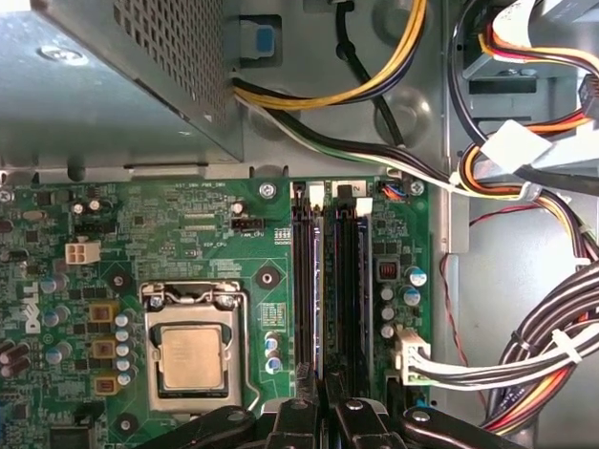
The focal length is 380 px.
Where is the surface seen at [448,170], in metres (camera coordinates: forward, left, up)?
(0.192, -0.075, 0.027)

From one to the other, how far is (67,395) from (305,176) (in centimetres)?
16.8

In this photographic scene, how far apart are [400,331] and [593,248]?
8.5cm

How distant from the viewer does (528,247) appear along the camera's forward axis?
202 mm

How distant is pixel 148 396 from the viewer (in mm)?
191

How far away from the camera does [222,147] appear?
0.149 meters

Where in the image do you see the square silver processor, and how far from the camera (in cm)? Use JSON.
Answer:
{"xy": [190, 358], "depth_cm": 18.5}

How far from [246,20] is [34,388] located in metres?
0.221

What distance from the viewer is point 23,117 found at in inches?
3.76

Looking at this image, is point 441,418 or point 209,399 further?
point 209,399

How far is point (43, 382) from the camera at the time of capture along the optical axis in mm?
192

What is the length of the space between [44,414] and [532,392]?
229mm

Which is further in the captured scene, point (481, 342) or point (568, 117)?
point (481, 342)

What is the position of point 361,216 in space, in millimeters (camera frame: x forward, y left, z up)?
(170, -28, 4)

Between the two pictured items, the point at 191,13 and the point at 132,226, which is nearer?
the point at 191,13

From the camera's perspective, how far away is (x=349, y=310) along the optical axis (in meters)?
0.178

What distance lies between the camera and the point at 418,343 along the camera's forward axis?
0.549 feet

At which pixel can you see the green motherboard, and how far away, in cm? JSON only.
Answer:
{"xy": [182, 235], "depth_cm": 18.9}

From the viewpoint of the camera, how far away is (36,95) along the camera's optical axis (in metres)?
0.078
